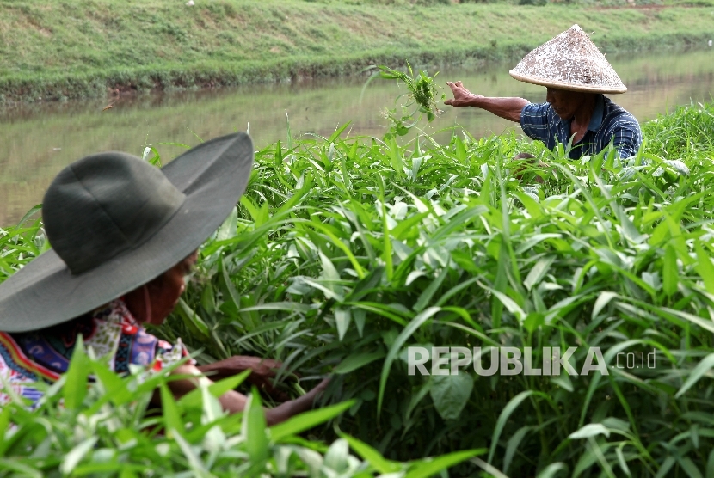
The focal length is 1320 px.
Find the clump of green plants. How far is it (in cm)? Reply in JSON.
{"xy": [414, 99], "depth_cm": 448.0}
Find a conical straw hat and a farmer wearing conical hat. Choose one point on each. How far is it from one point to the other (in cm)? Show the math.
Conical straw hat: pixel (569, 65), depth ≈ 468.2 cm
Farmer wearing conical hat: pixel (565, 99), depth ≈ 477.8 cm
Offset across the image ≈ 10.9 cm
Depth offset = 477.8 − 468.2 = 9.6 cm
Total distance = √(offset across the image² + depth offset²) = √(10.9² + 9.6²) = 14.5 cm
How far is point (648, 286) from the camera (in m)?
2.88
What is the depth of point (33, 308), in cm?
293.9
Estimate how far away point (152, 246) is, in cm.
294.5
